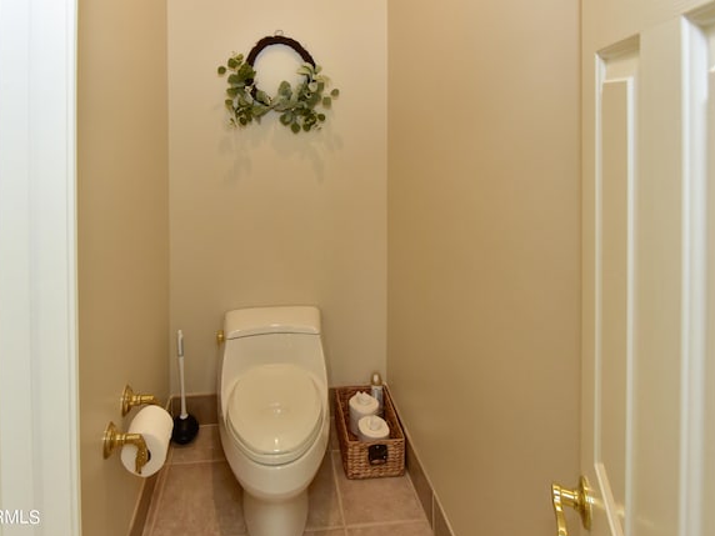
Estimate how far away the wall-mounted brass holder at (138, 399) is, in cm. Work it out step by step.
Endpoints: (120, 403), (157, 403)
True span ≈ 9.3 cm
Span in pixels = 157 − 120 = 37 px
Focal length ≈ 460 px
Depth = focal length × true span / span in pixels = 460 × 9.3 / 37 = 115.6 cm
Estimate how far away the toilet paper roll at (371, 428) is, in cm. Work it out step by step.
Endpoints: (357, 428), (389, 428)
True span ≈ 13.7 cm
Span in pixels = 389 − 357 = 32 px
Depth = focal length × true span / span in pixels = 460 × 13.7 / 32 = 196.9 cm
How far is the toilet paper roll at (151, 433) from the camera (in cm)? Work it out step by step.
Endpoints: (160, 406), (136, 474)
True span ≈ 17.6 cm
Span in pixels = √((160 − 136)² + (474 − 406)²) = 72 px
Depth = focal length × true span / span in pixels = 460 × 17.6 / 72 = 112.4 cm
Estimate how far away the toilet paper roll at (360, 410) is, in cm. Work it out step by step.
Endpoints: (358, 391), (357, 435)
True span ≈ 19.9 cm
Span in pixels = √((358 − 357)² + (435 − 391)²) = 44 px
Depth = focal length × true span / span in pixels = 460 × 19.9 / 44 = 208.0 cm
